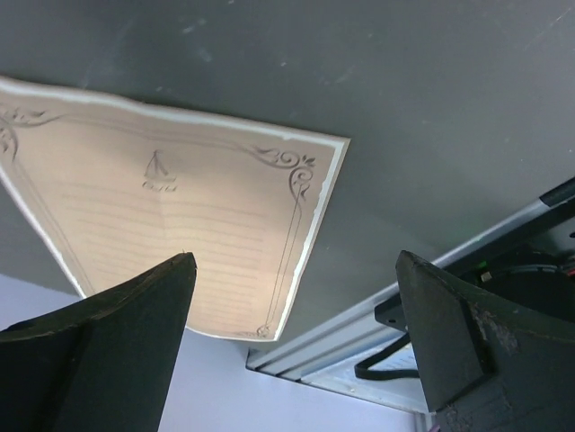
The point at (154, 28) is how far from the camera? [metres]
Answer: 0.132
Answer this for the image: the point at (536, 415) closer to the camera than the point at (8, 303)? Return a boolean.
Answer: True
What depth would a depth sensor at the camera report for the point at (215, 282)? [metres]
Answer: 0.274
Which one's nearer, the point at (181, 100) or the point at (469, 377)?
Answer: point at (469, 377)
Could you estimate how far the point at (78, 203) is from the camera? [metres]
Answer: 0.214
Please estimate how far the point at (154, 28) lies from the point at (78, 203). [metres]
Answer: 0.131
